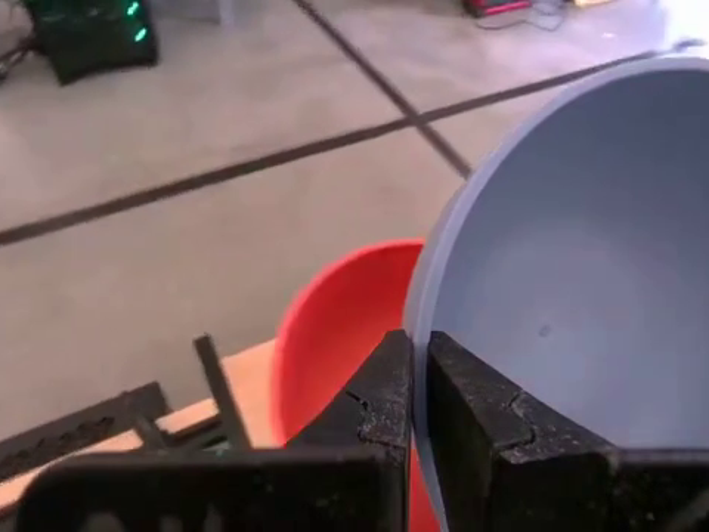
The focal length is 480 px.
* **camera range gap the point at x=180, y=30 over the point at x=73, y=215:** 84cm
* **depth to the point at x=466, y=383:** 8cm
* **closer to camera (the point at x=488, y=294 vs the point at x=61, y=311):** the point at x=488, y=294
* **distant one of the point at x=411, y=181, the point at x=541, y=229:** the point at x=411, y=181
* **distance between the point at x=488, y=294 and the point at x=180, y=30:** 292cm
